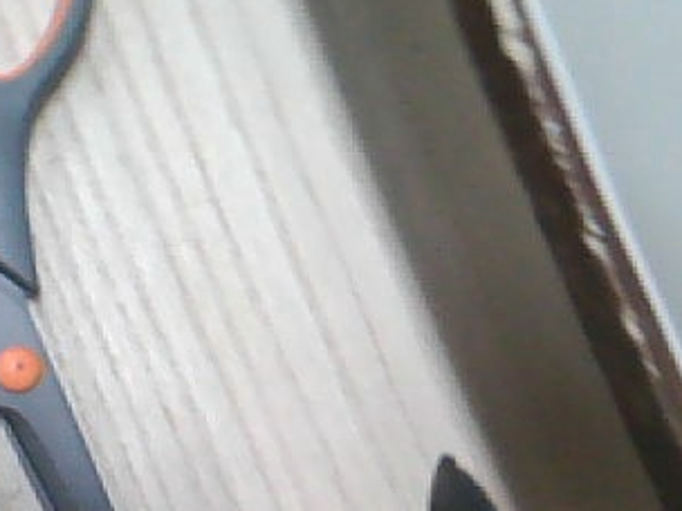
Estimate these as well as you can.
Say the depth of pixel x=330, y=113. 0.278 m
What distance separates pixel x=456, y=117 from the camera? 0.293 m
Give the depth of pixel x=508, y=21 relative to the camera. 0.198 m
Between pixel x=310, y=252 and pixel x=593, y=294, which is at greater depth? Pixel x=310, y=252
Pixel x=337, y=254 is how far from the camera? 0.271 m
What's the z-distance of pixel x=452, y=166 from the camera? 0.290 m
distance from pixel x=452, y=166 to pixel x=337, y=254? 0.042 m
